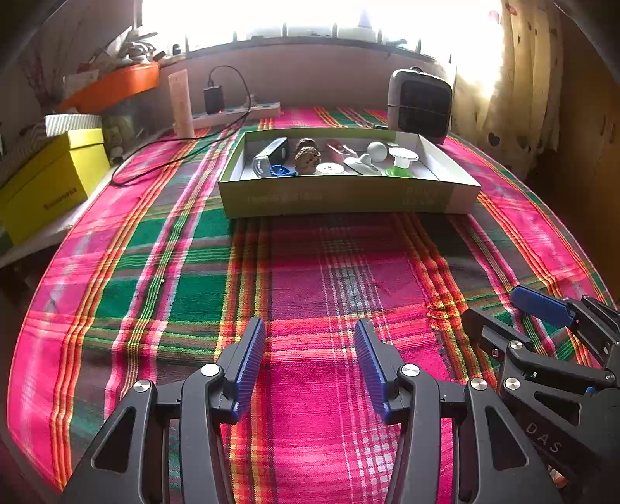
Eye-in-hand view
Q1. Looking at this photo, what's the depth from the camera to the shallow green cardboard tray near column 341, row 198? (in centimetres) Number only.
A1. 18.7

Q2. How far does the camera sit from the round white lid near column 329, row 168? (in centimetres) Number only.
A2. 21.6

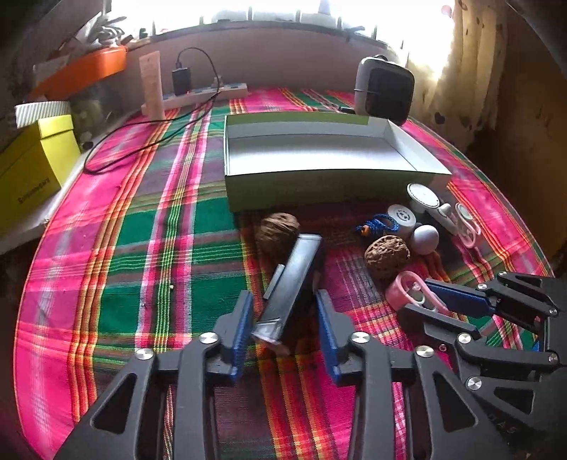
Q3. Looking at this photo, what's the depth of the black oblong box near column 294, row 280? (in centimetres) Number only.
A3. 11.0

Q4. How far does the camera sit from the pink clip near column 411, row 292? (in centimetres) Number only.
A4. 11.9

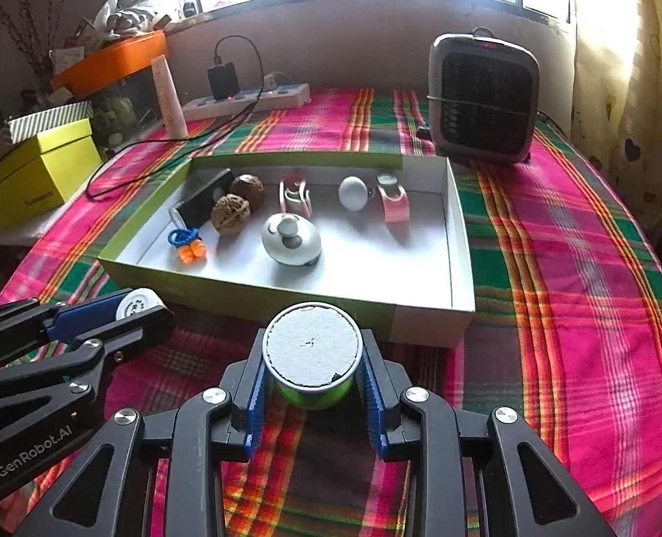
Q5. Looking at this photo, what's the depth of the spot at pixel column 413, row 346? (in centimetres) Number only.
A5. 15.6

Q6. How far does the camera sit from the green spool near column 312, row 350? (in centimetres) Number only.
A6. 9.8

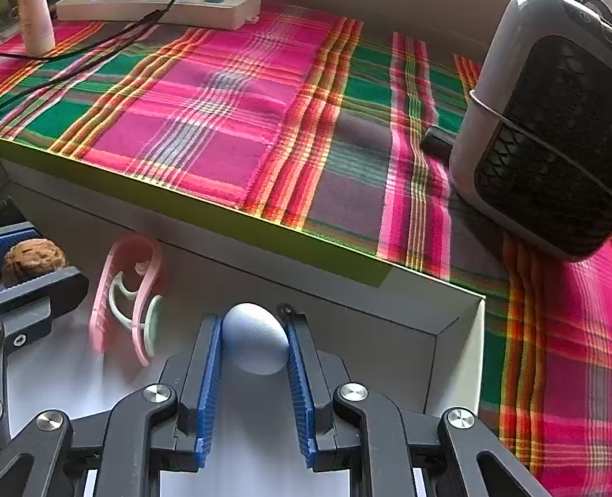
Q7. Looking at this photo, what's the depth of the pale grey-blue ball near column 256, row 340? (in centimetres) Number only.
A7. 10.7

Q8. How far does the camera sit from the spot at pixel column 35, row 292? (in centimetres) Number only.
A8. 8.9

